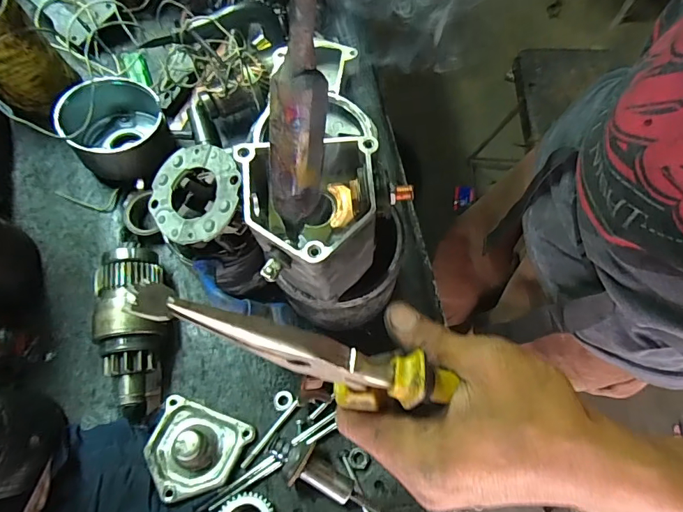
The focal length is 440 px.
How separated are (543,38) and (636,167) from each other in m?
1.73

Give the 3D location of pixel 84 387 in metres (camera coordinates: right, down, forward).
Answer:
(-0.228, 0.118, 0.422)

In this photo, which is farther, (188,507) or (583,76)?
(583,76)

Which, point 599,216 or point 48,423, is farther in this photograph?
point 48,423

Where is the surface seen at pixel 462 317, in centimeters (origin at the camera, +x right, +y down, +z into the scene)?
(31.3, 15.9, 110.9)

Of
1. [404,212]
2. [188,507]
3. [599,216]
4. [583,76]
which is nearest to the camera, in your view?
[599,216]

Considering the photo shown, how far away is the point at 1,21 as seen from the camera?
41.6 centimetres

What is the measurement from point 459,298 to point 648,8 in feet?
5.05

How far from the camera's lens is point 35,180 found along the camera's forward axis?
0.49 meters

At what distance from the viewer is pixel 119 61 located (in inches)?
21.06

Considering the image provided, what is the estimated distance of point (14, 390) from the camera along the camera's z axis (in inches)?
15.65

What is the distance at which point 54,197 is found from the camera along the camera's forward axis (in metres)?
0.48

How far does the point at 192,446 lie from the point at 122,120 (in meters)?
0.35

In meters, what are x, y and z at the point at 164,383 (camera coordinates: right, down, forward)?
(-0.158, 0.116, 0.420)

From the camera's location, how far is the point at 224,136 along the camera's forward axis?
515mm

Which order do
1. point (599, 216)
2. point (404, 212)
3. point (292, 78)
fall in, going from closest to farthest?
point (292, 78), point (599, 216), point (404, 212)

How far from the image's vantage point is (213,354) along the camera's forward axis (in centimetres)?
43.2

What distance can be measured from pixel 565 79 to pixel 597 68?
0.256 ft

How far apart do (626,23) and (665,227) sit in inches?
74.44

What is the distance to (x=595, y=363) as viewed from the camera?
442mm

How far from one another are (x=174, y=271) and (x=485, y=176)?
3.927 feet

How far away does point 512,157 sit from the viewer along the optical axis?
56.76 inches

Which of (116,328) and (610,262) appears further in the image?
(116,328)
